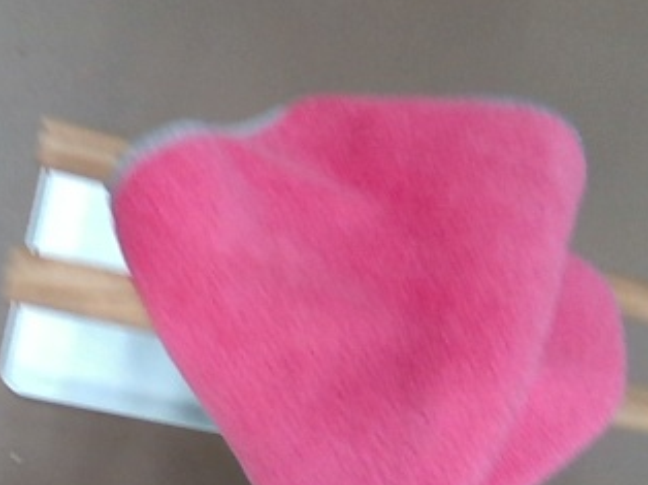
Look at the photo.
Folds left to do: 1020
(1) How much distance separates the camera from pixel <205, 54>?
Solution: It's 35.3 centimetres away.
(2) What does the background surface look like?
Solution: It is a plain, greyish-brown surface.
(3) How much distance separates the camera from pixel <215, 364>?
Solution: Roughly 18.4 centimetres from the viewpoint.
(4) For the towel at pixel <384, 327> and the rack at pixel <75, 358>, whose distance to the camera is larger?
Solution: The rack is deeper.
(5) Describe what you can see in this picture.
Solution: A soft, folded cloth hangs over two parallel wooden bars and fills much of the view. A pale, flat object shows beneath the bars on the left. The picture is slightly blurry.
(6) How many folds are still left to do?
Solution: There are 1020 folds left to do.
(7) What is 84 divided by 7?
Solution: 84 divided by 7 is 12.
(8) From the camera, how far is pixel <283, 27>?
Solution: Maybe 36.7 centimetres.
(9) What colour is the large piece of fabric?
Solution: Bright pink
